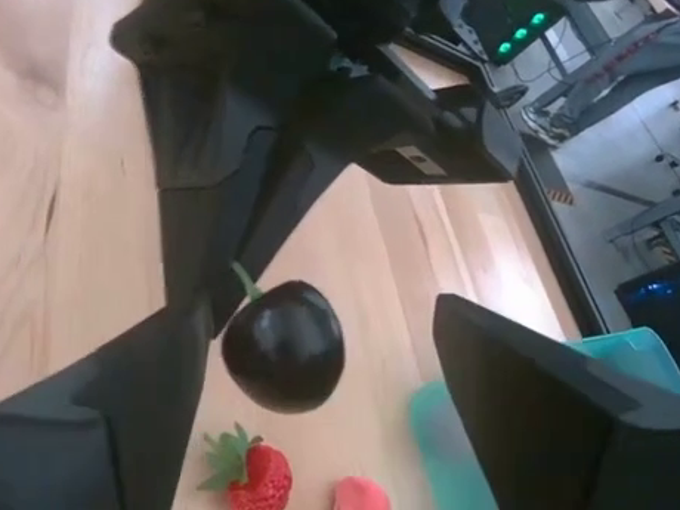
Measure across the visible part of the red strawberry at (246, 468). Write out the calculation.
Physical size: about 3.9 cm
Opposite edges: (211, 465), (290, 472)
Apparent size = sqrt((290 - 211)^2 + (472 - 465)^2) = 79 px
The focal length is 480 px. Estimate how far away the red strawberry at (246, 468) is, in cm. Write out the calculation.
Distance from the camera = focal length * physical size / apparent size = 480 * 3.9 / 79 = 23.7 cm
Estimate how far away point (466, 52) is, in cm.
60.7
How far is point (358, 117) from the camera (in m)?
0.130
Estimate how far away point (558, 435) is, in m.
0.067
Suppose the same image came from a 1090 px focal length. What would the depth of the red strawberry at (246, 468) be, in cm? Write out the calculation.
Distance from the camera = focal length * physical size / apparent size = 1090 * 3.9 / 79 = 53.8 cm
